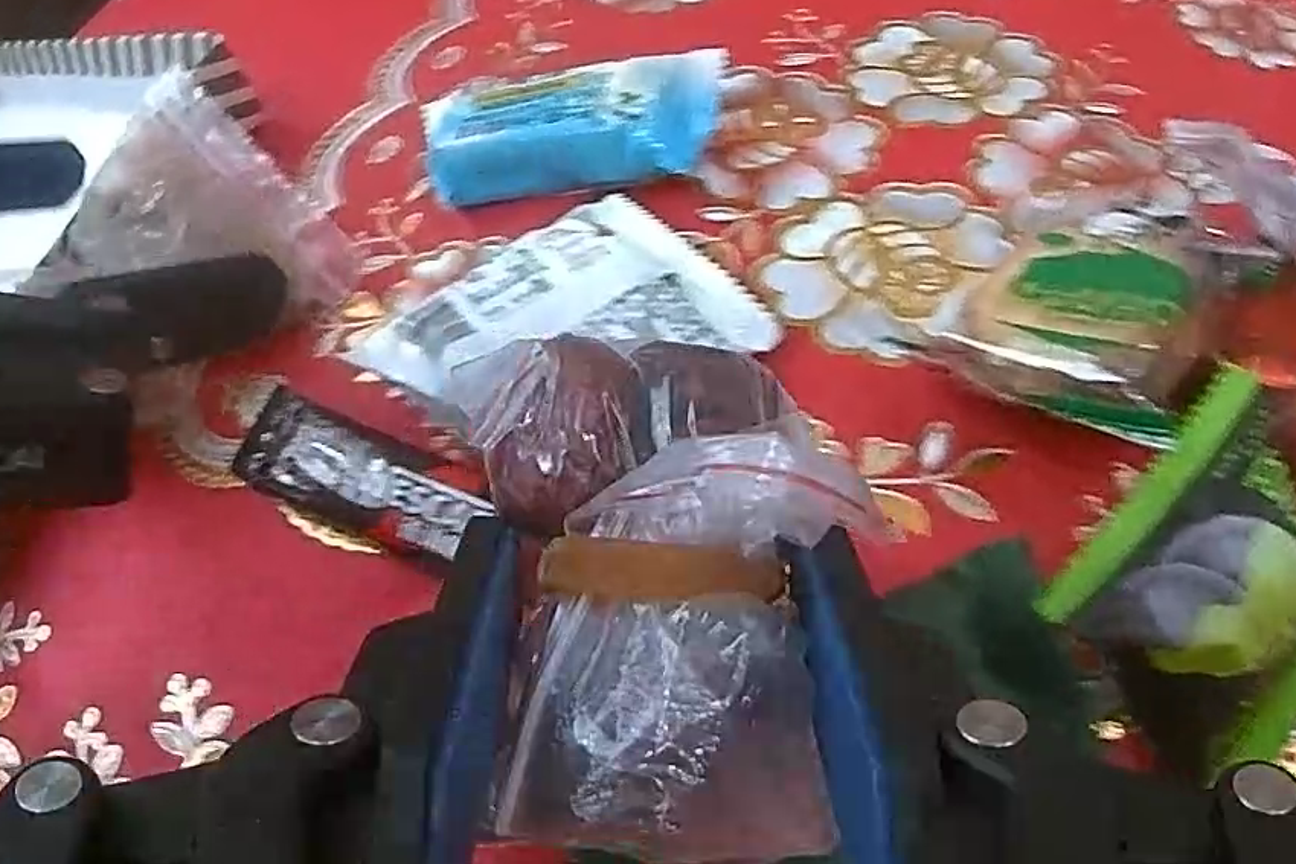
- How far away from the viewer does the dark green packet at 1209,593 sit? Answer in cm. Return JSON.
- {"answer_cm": 12.5}
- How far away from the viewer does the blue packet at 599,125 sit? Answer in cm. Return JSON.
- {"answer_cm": 23.5}
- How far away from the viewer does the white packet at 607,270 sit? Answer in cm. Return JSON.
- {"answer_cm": 21.3}
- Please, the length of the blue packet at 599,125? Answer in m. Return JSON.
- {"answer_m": 0.078}
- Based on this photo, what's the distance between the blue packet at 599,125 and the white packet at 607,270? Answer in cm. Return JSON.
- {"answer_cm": 4.5}
